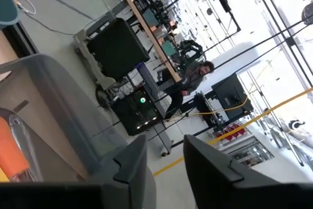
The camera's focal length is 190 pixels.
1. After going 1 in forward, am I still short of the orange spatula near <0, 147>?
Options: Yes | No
Yes
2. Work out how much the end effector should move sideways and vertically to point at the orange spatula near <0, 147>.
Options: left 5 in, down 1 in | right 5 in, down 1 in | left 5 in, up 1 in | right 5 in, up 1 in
left 5 in, down 1 in
